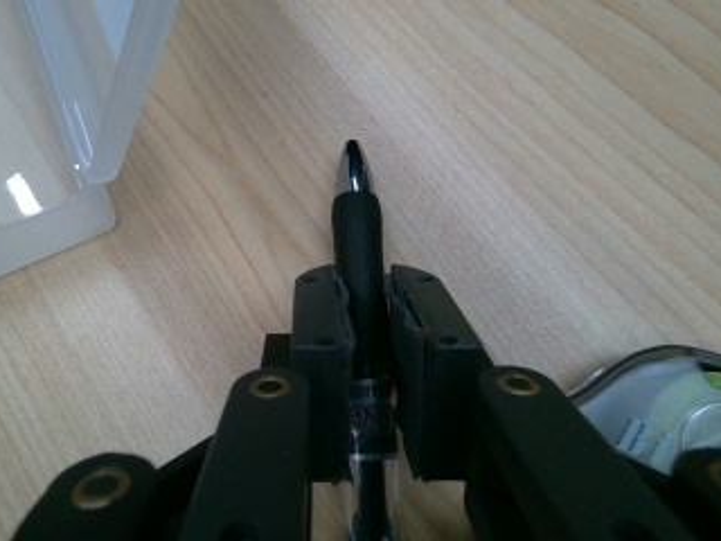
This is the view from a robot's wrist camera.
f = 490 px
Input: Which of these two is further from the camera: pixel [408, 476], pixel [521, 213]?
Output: pixel [521, 213]
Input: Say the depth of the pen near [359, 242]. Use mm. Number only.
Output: 92
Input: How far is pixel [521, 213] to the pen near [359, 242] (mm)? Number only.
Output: 52
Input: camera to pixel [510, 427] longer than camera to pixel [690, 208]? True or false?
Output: false
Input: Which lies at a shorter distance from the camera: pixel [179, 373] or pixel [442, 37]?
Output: pixel [179, 373]
